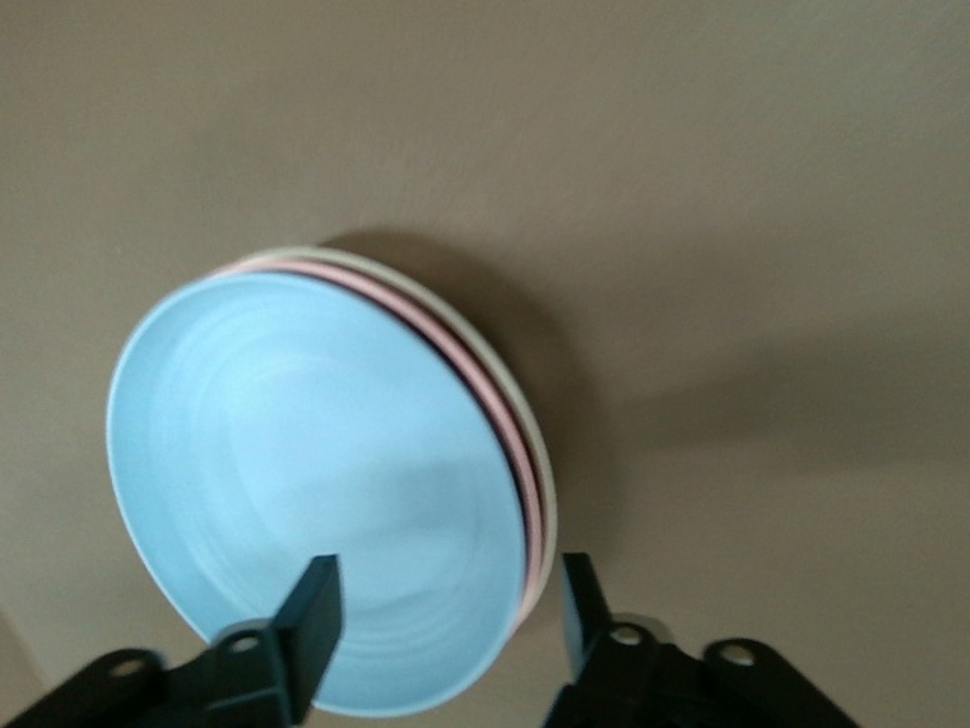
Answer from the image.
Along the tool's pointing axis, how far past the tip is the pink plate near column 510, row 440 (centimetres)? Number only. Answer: 4.7
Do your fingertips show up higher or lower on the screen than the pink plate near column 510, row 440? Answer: lower
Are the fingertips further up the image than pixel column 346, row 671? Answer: yes
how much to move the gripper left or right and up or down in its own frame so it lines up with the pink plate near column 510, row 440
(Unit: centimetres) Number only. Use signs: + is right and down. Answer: +1.9, -2.8
